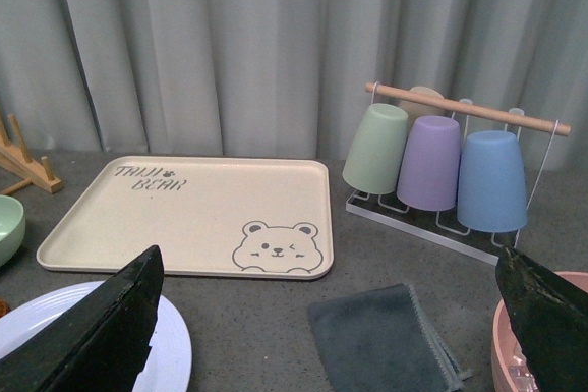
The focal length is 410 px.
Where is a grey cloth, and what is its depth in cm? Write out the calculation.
Position in the image: (384, 353)
Edge pixels: (324, 364), (440, 338)
Span in the image = sqrt((440 - 324)^2 + (364 - 338)^2) = 119 px
True span ≈ 12.0 cm
Distance = focal length * true span / span in the image = 410 * 12.0 / 119 = 41.3 cm
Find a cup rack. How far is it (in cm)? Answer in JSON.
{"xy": [384, 210], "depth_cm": 59.5}
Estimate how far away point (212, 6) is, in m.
0.628
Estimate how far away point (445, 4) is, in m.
0.612
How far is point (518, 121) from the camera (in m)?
0.489
